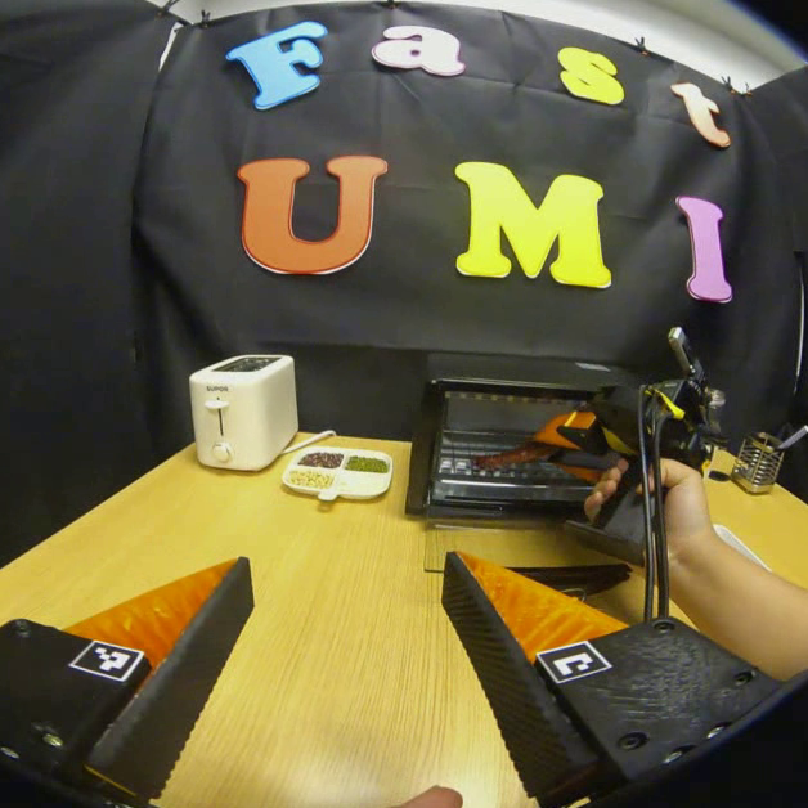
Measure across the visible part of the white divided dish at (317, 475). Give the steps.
Actual size ≈ 15.2 cm
Opposite edges: (282, 474), (391, 474)
Apparent size = 391 - 282 = 109 px
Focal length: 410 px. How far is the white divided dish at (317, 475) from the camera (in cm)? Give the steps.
Distance from the camera = focal length * actual size / apparent size = 410 * 15.2 / 109 = 57.2 cm
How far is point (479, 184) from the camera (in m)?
0.696
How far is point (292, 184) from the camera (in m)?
0.703
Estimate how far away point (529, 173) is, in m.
0.683
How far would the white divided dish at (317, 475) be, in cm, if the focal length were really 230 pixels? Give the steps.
Distance from the camera = focal length * actual size / apparent size = 230 * 15.2 / 109 = 32.1 cm
